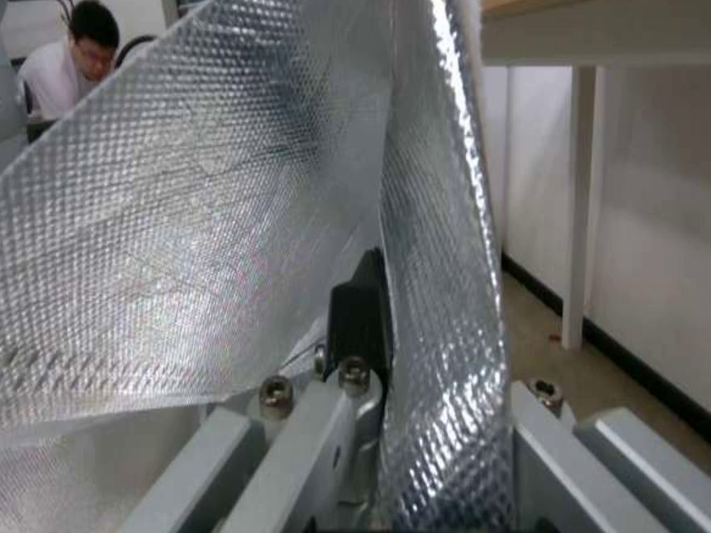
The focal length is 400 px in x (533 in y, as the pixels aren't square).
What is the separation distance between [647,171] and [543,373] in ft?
1.520

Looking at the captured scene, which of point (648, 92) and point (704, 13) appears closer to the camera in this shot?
point (704, 13)

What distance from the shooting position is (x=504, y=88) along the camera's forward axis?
1.404 meters

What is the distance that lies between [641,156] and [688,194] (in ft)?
0.429

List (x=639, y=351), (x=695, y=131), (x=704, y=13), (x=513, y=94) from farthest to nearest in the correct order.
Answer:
(x=513, y=94), (x=639, y=351), (x=695, y=131), (x=704, y=13)

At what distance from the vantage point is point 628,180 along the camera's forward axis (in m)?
1.021

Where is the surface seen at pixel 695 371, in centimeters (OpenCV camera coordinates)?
(78.7, 18.1, 91.9)

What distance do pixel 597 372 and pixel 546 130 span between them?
1.939ft

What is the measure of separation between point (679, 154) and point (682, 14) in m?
0.823

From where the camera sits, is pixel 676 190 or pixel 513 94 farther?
pixel 513 94

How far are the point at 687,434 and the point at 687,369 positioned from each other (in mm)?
111

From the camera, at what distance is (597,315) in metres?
1.192

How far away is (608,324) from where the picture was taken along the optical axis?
1154 millimetres

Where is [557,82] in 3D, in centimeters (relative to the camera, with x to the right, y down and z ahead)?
(62.6, -42.6, 121.8)

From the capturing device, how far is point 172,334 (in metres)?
0.157

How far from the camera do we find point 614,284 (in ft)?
3.653

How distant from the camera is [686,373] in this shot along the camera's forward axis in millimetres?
944

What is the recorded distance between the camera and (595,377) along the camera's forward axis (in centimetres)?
107.9

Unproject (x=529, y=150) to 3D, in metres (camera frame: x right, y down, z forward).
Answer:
(0.615, -0.306, 1.397)

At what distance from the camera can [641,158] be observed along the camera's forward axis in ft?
3.192

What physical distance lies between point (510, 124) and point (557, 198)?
285mm

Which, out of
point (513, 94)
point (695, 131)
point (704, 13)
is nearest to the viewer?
point (704, 13)
